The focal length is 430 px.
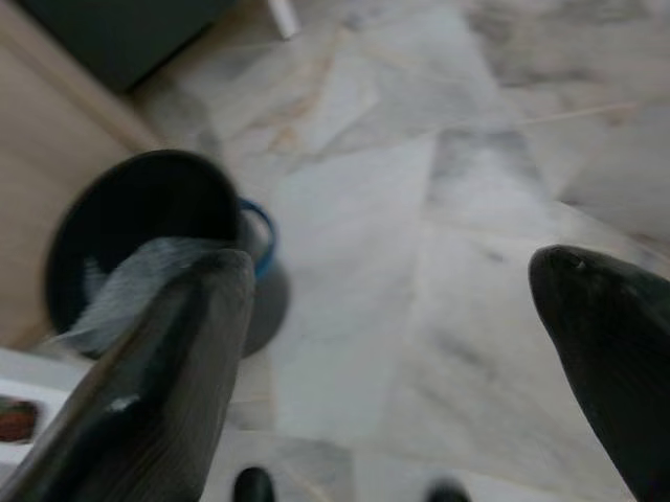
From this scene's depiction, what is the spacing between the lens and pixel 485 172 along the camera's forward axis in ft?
2.63

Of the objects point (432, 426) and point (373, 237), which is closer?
point (432, 426)

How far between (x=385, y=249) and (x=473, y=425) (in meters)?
0.32

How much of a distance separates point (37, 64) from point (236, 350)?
566 mm

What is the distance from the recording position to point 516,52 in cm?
87.1

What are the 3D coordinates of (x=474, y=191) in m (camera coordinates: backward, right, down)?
(-0.791, 0.263, -0.101)

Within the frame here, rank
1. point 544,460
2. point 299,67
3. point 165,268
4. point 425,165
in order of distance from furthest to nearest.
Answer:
point 299,67
point 425,165
point 165,268
point 544,460

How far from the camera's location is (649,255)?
71.2 centimetres

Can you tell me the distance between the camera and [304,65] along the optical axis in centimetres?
96.5

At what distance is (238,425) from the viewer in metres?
0.72

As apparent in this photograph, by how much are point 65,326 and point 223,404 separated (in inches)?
22.07

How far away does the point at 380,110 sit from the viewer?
88.3 cm

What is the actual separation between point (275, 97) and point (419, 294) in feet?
1.79

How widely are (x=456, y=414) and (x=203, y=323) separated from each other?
0.66m

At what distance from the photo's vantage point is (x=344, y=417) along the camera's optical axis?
0.68m

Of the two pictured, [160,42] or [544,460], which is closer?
[544,460]

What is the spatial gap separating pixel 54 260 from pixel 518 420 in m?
0.69

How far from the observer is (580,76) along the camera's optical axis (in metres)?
0.84

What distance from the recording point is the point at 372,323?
0.73 metres

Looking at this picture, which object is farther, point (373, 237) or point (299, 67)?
point (299, 67)

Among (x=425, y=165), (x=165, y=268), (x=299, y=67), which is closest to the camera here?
(x=165, y=268)

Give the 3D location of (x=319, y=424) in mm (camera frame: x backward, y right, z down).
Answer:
(-685, -21, 287)

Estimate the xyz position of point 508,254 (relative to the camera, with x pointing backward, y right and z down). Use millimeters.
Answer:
(-729, 300, 15)
